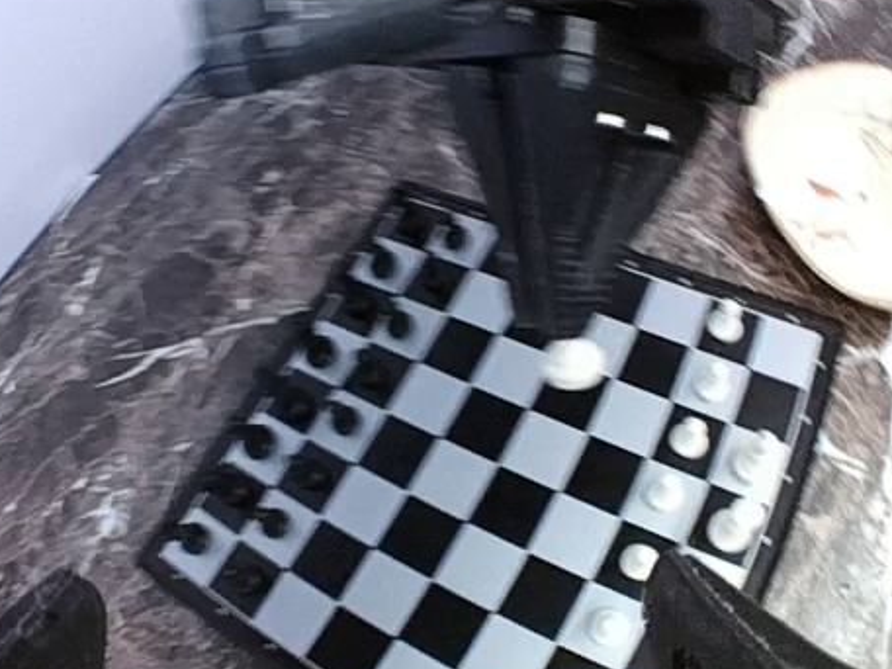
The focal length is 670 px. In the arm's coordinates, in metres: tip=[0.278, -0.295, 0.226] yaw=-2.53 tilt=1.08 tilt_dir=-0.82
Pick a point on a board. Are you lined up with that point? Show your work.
Board: pixel (409, 517)
Going straight down, the gripper lands at: (496, 656)
Offset right in the image ~ -0.037 m
Offset up in the image ~ 0.070 m
Image right, in the arm's axes = (cos(yaw), sin(yaw)) = (cos(-2.53), sin(-2.53)) = (-0.819, -0.574)
Image up, in the arm's axes = (-sin(yaw), cos(yaw)) = (0.574, -0.819)
Move = offset right * image right + offset up * image up = -0.037 * (-0.819, -0.574) + 0.070 * (0.574, -0.819) = (0.070, -0.036) m
Goal = tip + move = (0.278, -0.295) + (0.070, -0.036) = (0.348, -0.331) m
Length of the move = sqrt(0.070**2 + (-0.036)**2) = 0.079 m
Lined up (within 0.02 m)? 0.079 >= 0.02, so no
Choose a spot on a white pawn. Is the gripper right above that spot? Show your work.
White pawn: pixel (687, 437)
Going straight down, the gripper lands at: (496, 656)
Offset right in the image ~ 0.099 m
Offset up in the image ~ 0.089 m
Image right, in the arm's axes = (cos(yaw), sin(yaw)) = (cos(-2.53), sin(-2.53)) = (-0.819, -0.574)
Image up, in the arm's axes = (-sin(yaw), cos(yaw)) = (0.574, -0.819)
Move = offset right * image right + offset up * image up = 0.099 * (-0.819, -0.574) + 0.089 * (0.574, -0.819) = (-0.030, -0.130) m
Goal = tip + move = (0.278, -0.295) + (-0.030, -0.130) = (0.248, -0.425) m
Length of the move = sqrt((-0.030)**2 + (-0.130)**2) = 0.133 m
Lined up (within 0.02 m)? 0.133 >= 0.02, so no
